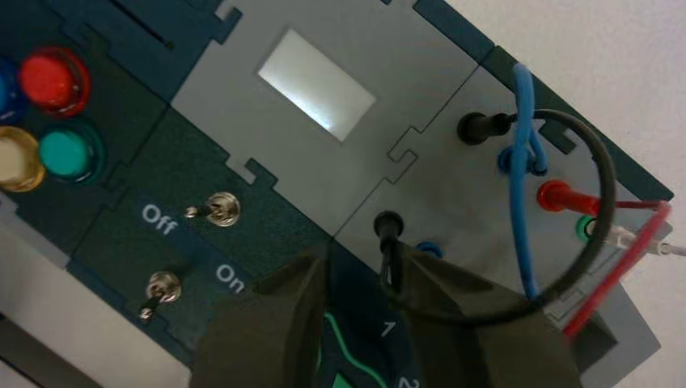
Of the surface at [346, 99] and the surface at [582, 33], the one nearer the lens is the surface at [346, 99].
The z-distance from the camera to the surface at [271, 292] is 9.0 cm.
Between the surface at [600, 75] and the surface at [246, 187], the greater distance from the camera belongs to the surface at [600, 75].
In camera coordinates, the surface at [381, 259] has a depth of 16.0 cm.
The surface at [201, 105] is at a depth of 15.9 cm.
